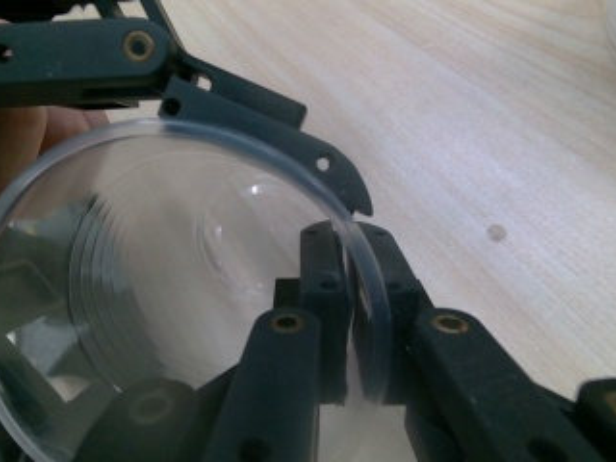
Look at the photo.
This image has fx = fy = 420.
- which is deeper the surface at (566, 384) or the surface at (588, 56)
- the surface at (588, 56)
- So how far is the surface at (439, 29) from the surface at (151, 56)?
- It's about 6.2 inches.
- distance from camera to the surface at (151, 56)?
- The camera is 2.8 inches from the surface at (151, 56).
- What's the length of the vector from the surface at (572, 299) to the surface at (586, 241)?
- Around 0.8 inches, point to point.
